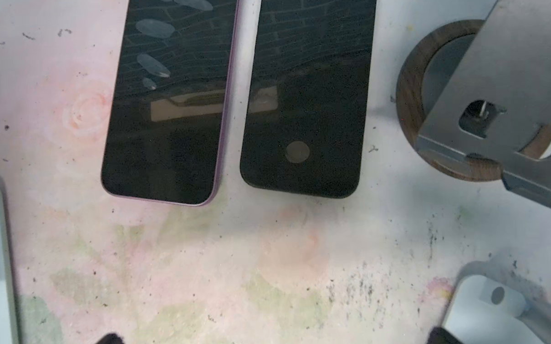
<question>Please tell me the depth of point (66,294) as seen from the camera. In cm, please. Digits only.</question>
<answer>18.5</answer>
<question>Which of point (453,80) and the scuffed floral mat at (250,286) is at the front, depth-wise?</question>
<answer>point (453,80)</answer>
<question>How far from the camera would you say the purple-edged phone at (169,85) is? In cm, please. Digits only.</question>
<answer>19.0</answer>
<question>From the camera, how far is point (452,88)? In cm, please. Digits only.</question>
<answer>14.1</answer>
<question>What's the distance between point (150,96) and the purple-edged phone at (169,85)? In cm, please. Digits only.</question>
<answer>1.3</answer>
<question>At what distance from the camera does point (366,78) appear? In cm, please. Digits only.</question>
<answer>18.8</answer>
